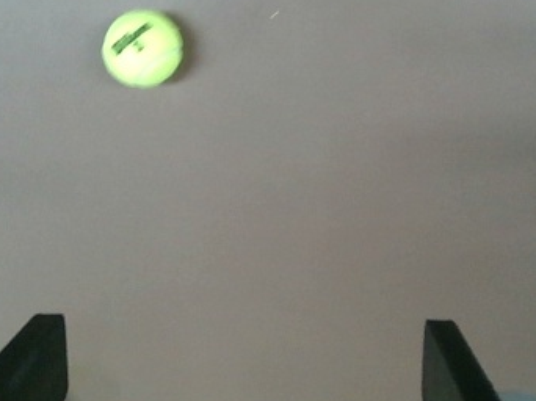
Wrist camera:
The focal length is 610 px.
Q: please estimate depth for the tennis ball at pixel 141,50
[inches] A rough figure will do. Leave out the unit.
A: 21
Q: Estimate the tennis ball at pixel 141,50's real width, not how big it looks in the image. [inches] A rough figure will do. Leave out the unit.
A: 3
